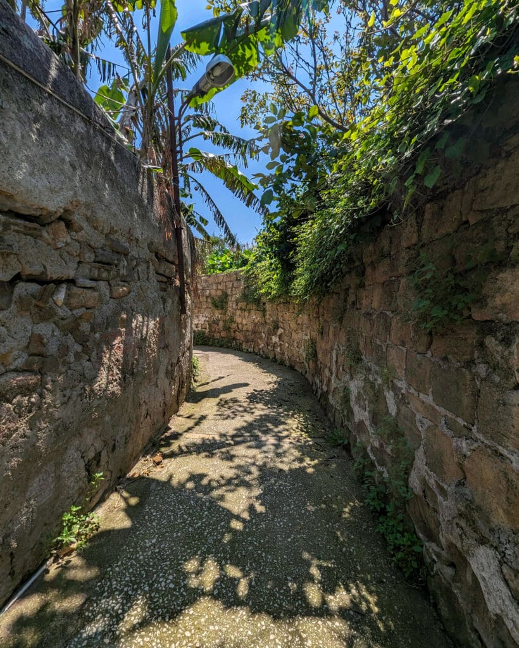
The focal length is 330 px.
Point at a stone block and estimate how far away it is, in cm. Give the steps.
Position in the image: (493, 487)
Endpoints: (477, 448), (512, 530)
Size in pixels = sqrt((512 - 477)^2 + (530 - 448)^2) = 89 px
Physical size: about 37.3 cm
Distance from the camera = focal length * physical size / size in pixels = 330 * 37.3 / 89 = 138.3 cm
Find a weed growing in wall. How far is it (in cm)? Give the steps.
Position in the image: (392, 497)
Endpoints: (380, 424), (407, 576)
Size in pixels = sqrt((407 - 380)^2 + (576 - 424)^2) = 154 px
Physical size: about 95.0 cm
Distance from the camera = focal length * physical size / size in pixels = 330 * 95.0 / 154 = 203.6 cm
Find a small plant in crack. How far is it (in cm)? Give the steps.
Position in the image: (79, 521)
Endpoints: (58, 551), (102, 473)
Size in pixels = sqrt((102 - 58)^2 + (551 - 473)^2) = 90 px
Physical size: about 52.4 cm
Distance from the camera = focal length * physical size / size in pixels = 330 * 52.4 / 90 = 192.1 cm
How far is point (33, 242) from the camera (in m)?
1.660
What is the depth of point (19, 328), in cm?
162.5
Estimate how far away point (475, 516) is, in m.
1.453
